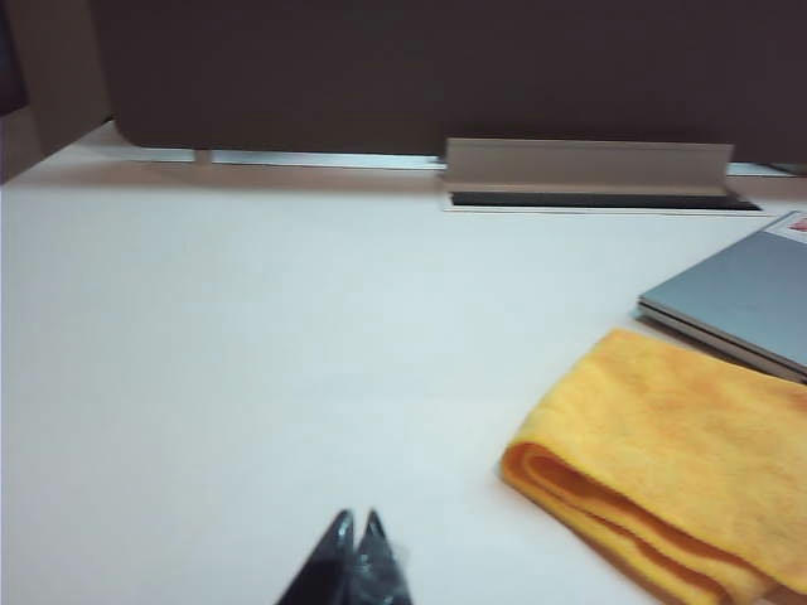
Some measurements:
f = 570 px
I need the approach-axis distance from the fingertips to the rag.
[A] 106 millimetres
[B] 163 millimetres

[B]

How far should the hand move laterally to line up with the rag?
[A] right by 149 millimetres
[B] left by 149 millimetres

[A]

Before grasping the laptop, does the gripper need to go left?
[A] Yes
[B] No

[B]

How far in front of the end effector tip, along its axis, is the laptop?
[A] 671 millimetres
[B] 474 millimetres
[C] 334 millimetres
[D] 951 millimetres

[C]

